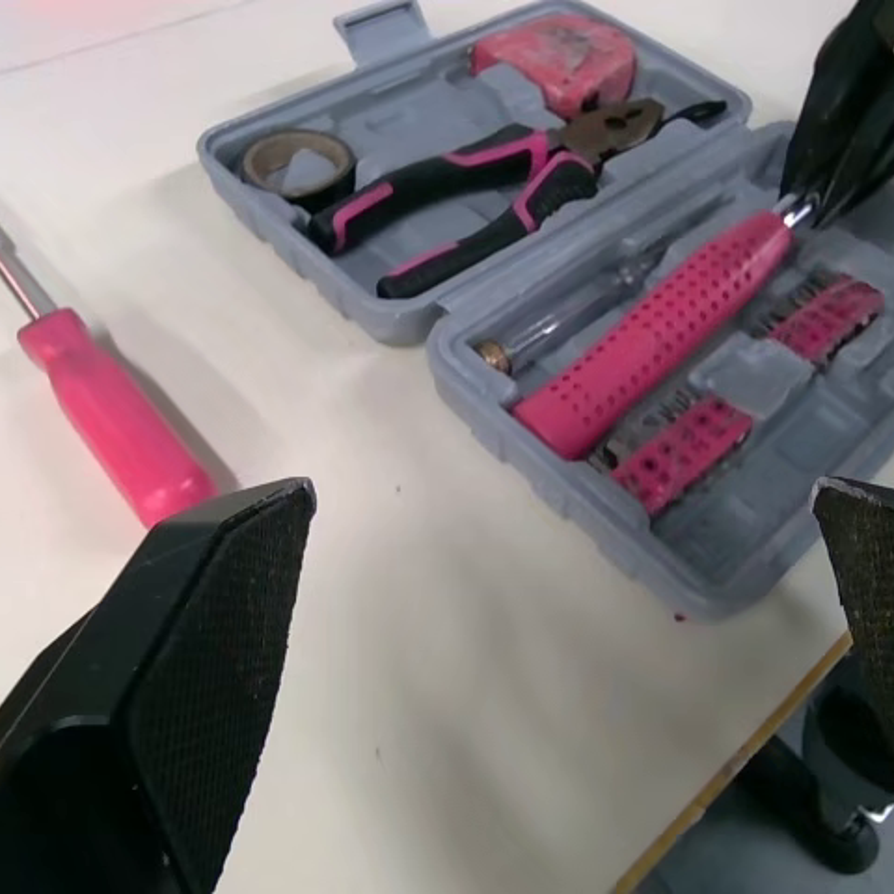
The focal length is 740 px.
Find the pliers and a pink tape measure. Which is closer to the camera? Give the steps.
Pliers: pixel (462, 187), depth ≈ 27.5 cm
Pink tape measure: pixel (554, 45), depth ≈ 31.7 cm
Compare the depths: 27.5 < 31.7
Closer: pliers
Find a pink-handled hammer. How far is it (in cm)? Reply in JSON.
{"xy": [656, 336], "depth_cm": 22.5}
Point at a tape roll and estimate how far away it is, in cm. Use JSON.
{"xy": [289, 157], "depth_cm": 28.2}
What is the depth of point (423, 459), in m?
0.217
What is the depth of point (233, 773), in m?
0.073
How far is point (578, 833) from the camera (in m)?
0.163
